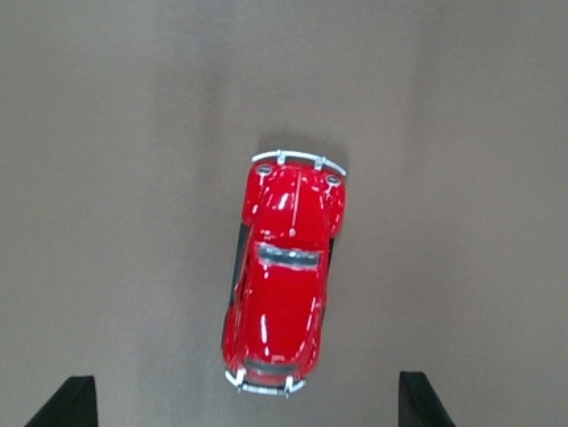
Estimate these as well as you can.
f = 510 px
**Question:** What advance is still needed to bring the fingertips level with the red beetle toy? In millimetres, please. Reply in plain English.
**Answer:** 56 mm along the approach axis.

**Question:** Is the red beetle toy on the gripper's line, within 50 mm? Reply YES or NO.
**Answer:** YES

